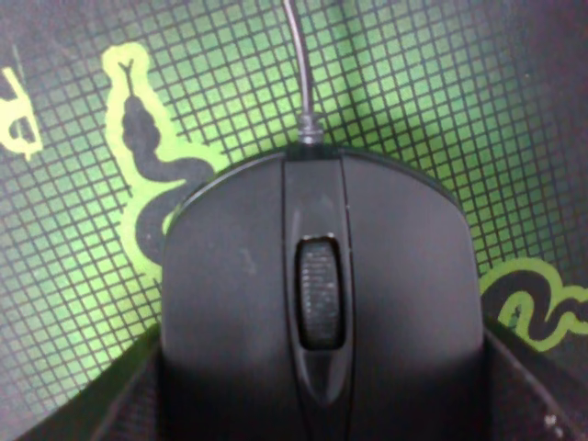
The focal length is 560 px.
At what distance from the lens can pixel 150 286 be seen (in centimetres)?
13.7

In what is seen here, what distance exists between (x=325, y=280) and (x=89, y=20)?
0.076m

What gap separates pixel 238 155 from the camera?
0.431 ft

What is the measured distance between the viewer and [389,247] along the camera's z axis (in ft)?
0.340

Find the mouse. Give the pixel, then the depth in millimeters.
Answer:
[322,303], 100 millimeters

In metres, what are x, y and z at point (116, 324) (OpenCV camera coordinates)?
(-0.045, 0.025, 0.139)

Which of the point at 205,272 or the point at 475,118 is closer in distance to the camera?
the point at 205,272

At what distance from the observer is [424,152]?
13.7 centimetres

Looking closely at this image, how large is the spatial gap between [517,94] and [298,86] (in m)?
0.053

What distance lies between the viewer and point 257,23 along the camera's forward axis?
12.5 centimetres

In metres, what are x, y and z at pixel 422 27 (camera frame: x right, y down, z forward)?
(0.028, -0.045, 0.129)

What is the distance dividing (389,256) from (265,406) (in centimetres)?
3.5

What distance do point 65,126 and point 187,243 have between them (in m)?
0.045

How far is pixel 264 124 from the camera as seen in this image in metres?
0.130

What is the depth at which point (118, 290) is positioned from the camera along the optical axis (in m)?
0.136

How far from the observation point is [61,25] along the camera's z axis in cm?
12.0

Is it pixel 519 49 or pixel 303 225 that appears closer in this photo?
pixel 303 225

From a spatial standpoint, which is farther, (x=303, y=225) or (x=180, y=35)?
(x=180, y=35)
